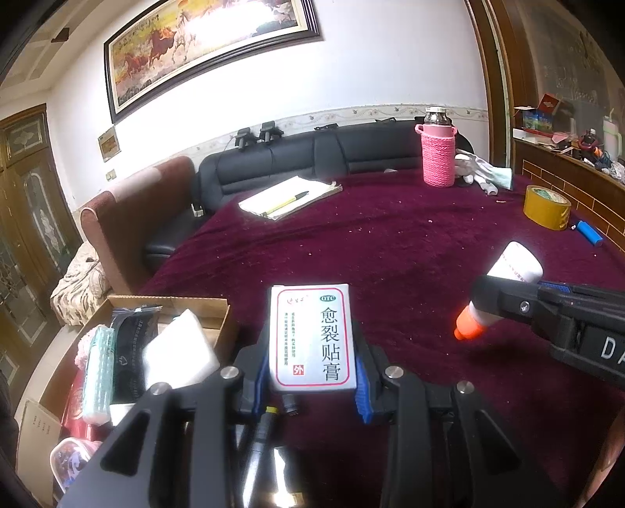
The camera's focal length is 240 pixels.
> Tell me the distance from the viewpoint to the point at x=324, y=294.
100 mm
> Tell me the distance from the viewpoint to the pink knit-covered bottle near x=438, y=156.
434 mm
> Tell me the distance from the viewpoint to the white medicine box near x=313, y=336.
91 mm
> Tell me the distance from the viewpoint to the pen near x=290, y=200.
513 mm
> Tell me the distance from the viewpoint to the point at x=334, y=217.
418 mm
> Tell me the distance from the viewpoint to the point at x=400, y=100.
1297 mm
